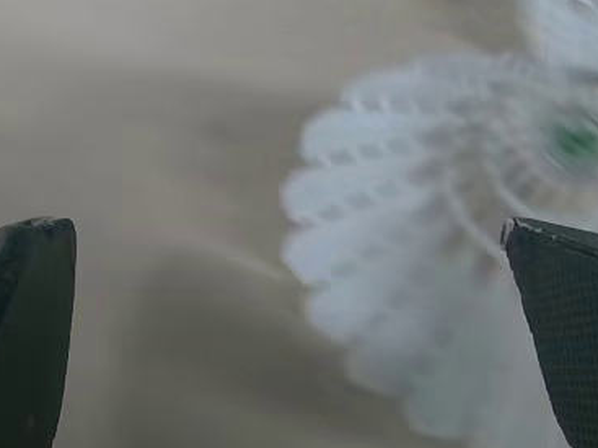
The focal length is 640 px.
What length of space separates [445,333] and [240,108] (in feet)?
0.208

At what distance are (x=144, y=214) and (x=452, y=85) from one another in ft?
0.236

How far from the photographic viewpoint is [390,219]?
0.399 feet

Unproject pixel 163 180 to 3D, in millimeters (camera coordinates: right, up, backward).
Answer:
(-27, 9, -123)

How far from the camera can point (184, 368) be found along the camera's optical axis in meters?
0.099

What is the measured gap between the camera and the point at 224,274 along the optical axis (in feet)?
0.364

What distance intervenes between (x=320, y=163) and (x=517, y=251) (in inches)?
1.71

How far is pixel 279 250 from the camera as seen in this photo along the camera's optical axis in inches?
4.55

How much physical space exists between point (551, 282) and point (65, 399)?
0.071 metres

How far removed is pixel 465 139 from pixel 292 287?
5.0cm

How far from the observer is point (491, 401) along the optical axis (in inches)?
4.00

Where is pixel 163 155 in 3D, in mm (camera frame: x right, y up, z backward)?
(-28, 14, -127)

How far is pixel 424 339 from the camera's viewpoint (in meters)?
0.108

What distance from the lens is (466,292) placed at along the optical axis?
0.114 m

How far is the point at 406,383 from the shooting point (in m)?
0.103

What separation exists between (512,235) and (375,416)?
0.034 meters

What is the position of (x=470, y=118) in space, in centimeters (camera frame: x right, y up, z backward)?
(3.5, 2.2, -13.5)

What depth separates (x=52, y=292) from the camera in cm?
8.2

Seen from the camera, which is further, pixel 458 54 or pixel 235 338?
pixel 458 54

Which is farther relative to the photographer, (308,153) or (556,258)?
(308,153)
